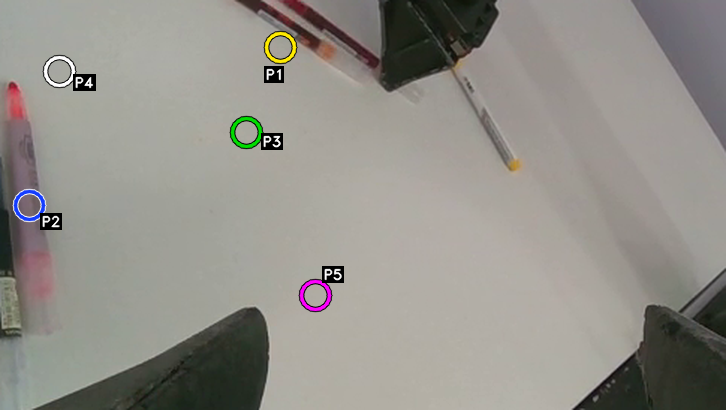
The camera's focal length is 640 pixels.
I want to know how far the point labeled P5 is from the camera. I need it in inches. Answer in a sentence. From the lens, the point labeled P5 is about 15.9 in away.
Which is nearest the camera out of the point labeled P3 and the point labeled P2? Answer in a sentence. Looking at the point labeled P3 and the point labeled P2, the camera sits closer to the point labeled P2.
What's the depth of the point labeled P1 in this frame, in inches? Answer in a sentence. The scene depth at the point labeled P1 is 18.9 in.
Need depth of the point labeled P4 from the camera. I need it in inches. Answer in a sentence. The point labeled P4 is at a depth of 15.7 in.
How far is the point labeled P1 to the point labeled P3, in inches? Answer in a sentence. The distance of the point labeled P1 from the point labeled P3 is about 3.2 in.
